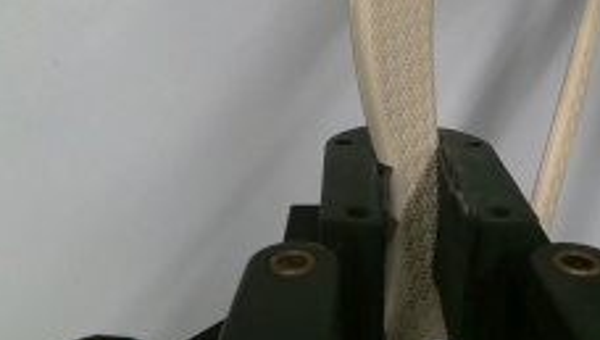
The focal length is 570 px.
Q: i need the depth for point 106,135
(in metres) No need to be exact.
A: About 0.17 metres
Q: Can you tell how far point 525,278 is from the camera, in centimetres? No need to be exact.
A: About 7 centimetres
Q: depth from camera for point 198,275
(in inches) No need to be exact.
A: About 6 inches
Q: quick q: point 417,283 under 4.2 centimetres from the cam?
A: Nope
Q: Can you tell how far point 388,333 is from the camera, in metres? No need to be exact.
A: About 0.09 metres
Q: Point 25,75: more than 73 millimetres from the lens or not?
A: Yep
